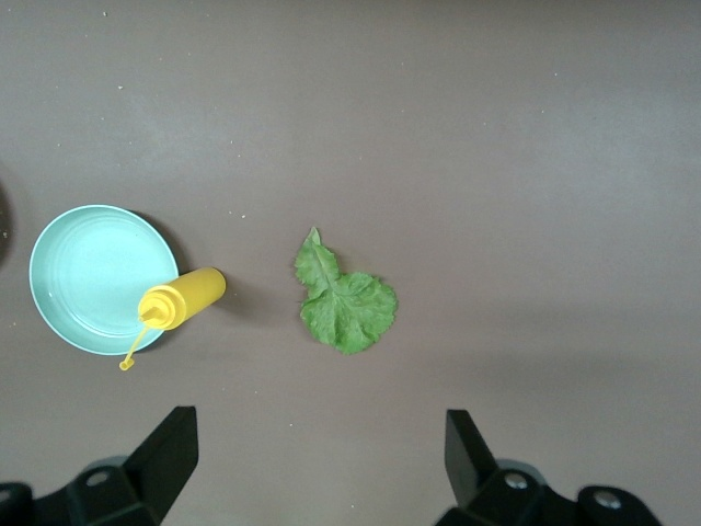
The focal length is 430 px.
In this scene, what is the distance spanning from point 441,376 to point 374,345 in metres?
0.101

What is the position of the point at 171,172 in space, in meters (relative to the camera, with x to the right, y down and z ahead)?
(-0.236, -0.120, 0.548)

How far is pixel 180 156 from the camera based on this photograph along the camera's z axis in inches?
21.43

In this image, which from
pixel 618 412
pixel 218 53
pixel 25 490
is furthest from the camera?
pixel 618 412

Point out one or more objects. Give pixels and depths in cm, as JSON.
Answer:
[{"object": "yellow squeeze bottle", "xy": [185, 297], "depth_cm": 43.9}, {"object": "mint green plate", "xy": [99, 274], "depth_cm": 56.7}, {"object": "green lettuce leaf", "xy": [346, 301], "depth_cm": 55.3}]

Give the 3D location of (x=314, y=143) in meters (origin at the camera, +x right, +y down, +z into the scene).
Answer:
(-0.048, -0.154, 0.536)

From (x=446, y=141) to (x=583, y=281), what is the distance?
254 millimetres

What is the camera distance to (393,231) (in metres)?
0.549

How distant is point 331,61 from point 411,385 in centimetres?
43.1

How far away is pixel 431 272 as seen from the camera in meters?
0.554

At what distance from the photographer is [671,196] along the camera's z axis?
528 mm

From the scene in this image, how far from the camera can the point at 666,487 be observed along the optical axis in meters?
0.584

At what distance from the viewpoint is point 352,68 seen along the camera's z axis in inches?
20.50

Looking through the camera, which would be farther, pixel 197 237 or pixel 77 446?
pixel 77 446

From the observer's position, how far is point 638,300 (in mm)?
549

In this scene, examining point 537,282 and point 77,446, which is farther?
point 77,446

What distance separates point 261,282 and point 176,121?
0.232m

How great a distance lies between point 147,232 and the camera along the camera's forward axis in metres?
0.552
